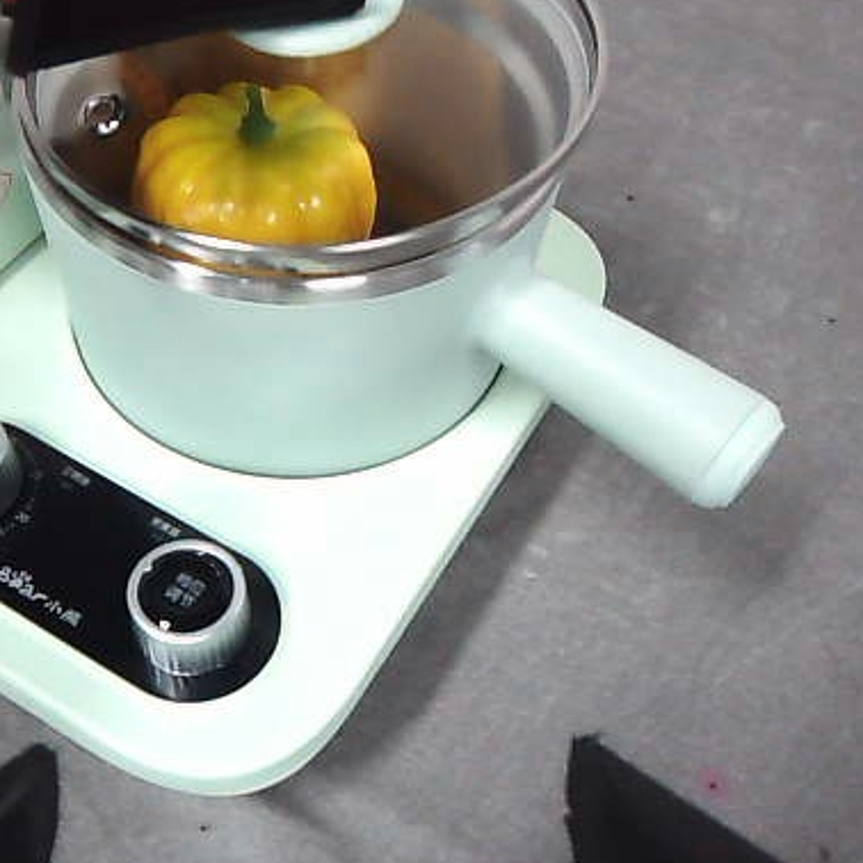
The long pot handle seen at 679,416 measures 2.8 cm across.
